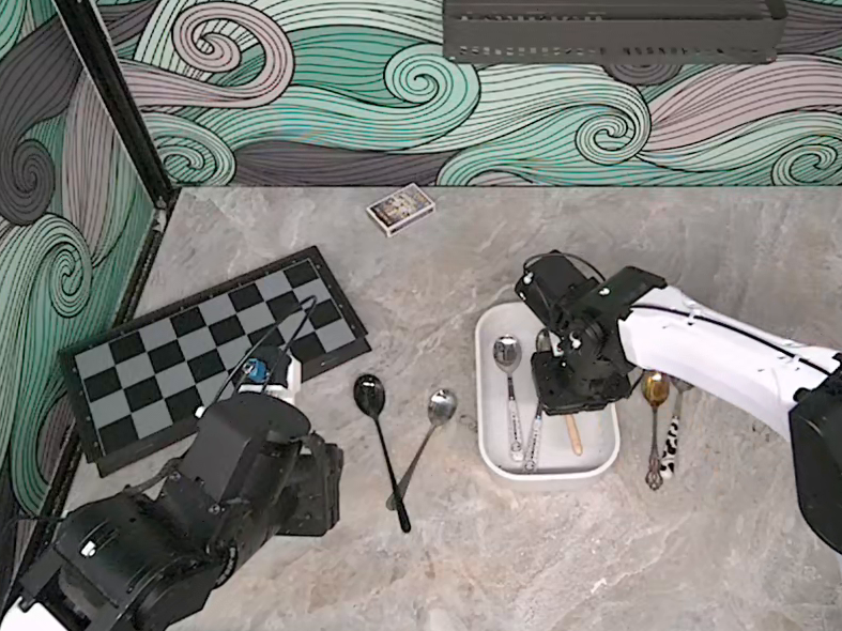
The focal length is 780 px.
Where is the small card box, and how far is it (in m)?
(397, 210), 1.191 m
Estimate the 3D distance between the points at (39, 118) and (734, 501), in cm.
96.2
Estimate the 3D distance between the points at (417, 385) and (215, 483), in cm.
53.4
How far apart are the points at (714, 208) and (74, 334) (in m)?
0.94
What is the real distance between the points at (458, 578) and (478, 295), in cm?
39.2
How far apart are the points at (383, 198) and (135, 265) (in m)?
0.40
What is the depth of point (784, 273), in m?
1.14
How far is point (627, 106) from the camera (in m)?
1.17
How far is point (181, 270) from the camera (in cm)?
114.1
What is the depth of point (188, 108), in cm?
116.8
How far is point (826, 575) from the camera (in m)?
0.86
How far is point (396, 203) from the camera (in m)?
1.20
